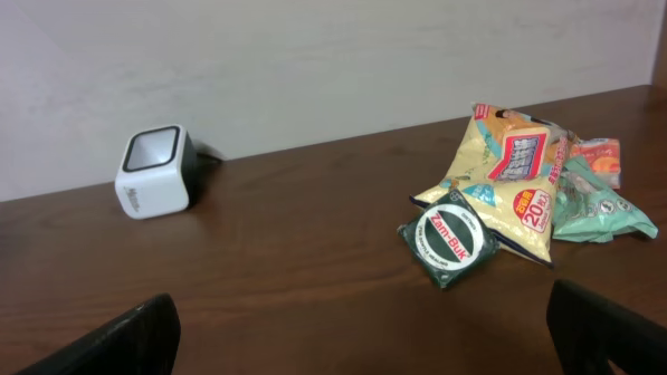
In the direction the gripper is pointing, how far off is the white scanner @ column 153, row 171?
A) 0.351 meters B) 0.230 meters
A) 0.351 meters
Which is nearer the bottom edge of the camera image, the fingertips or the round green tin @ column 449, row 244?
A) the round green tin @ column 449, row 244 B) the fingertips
B) the fingertips
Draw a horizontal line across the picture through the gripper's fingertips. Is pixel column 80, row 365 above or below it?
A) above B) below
B) below
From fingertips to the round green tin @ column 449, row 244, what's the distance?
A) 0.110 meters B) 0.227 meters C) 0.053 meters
B) 0.227 meters
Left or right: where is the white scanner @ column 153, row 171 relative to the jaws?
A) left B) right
A) left
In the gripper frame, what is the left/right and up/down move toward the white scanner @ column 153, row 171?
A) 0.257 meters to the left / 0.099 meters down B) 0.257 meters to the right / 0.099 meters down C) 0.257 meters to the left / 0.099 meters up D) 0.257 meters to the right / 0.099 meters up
A) 0.257 meters to the left / 0.099 meters down
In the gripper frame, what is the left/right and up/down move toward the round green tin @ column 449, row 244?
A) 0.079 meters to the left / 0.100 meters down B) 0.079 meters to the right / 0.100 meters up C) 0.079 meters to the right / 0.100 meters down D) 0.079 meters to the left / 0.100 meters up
C) 0.079 meters to the right / 0.100 meters down
